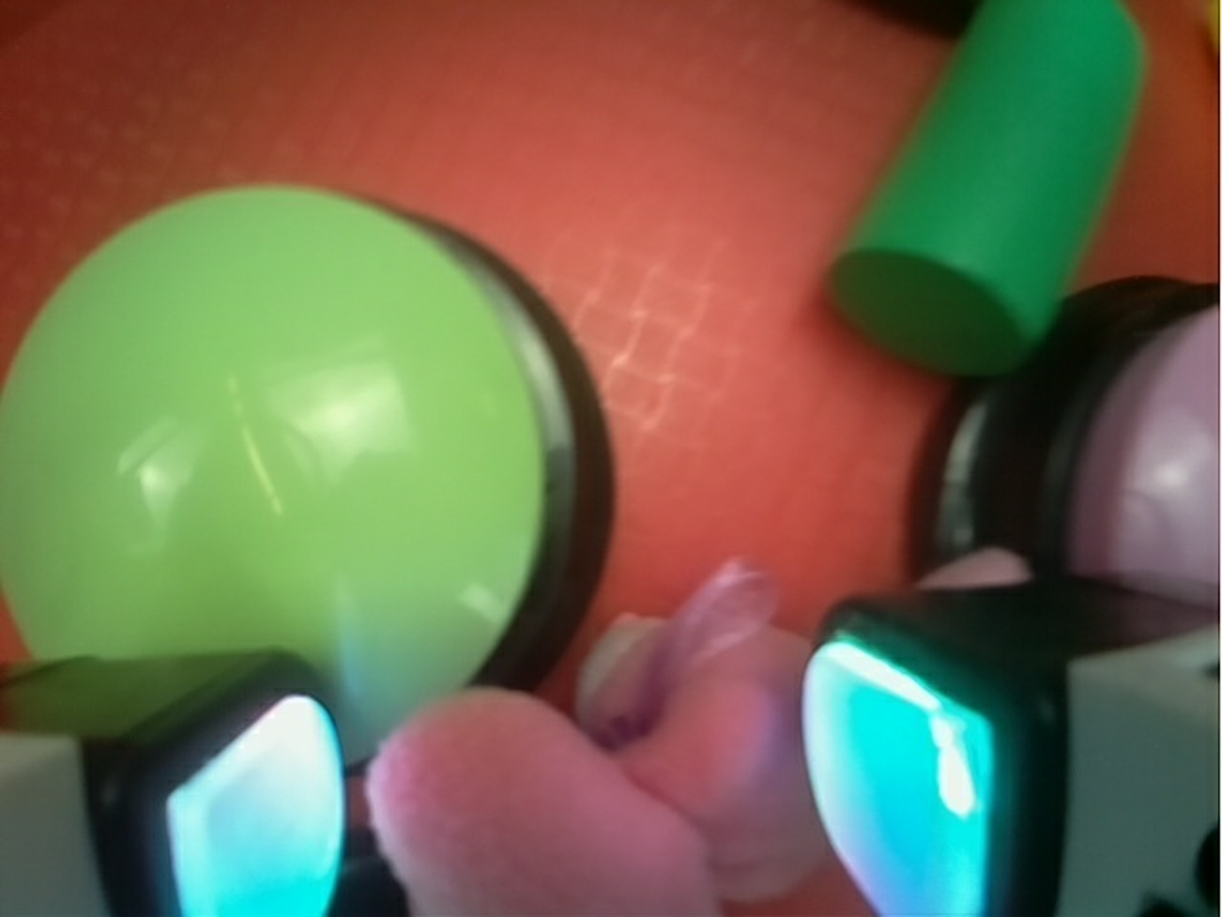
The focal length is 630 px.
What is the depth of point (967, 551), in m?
0.083
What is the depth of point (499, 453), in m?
0.069
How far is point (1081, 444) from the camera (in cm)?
7.2
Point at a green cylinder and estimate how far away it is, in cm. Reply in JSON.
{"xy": [1003, 184], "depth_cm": 7.7}
